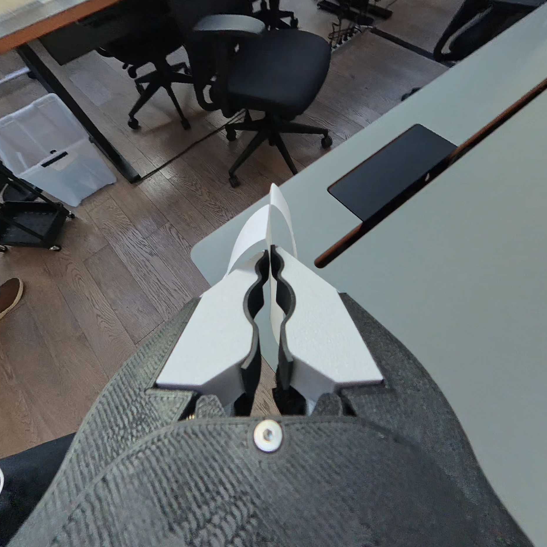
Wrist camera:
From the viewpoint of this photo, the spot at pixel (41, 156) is 1497 mm away.
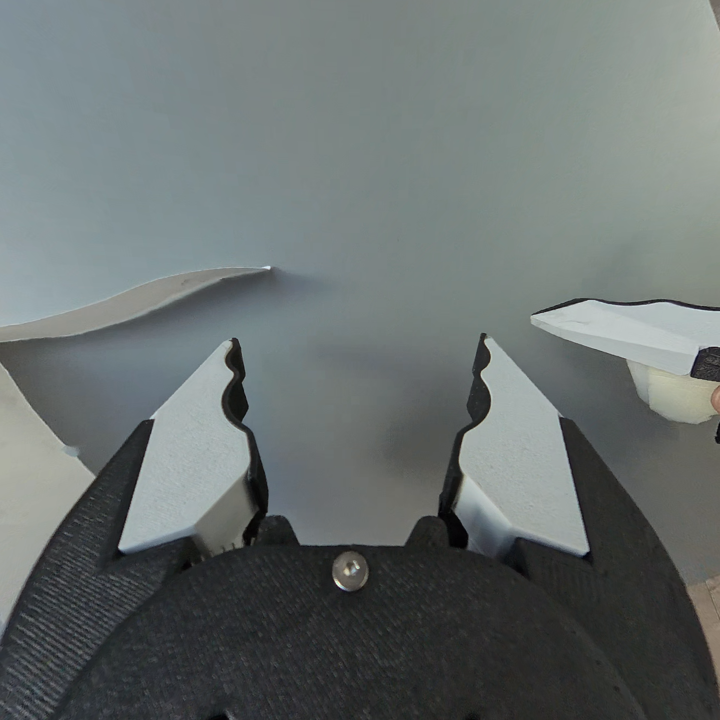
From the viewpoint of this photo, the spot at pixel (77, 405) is 159 mm away.
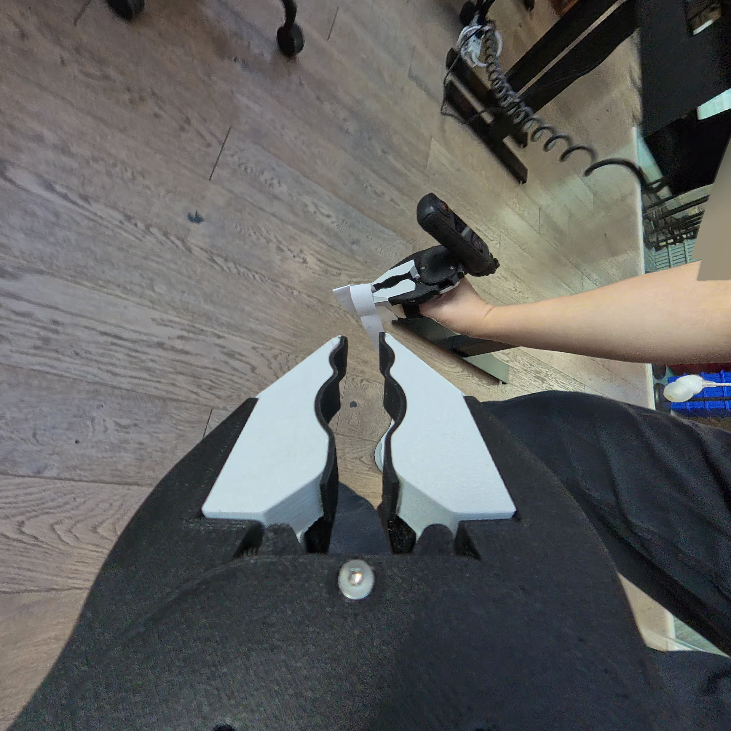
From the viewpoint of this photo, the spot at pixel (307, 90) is 895 mm away.
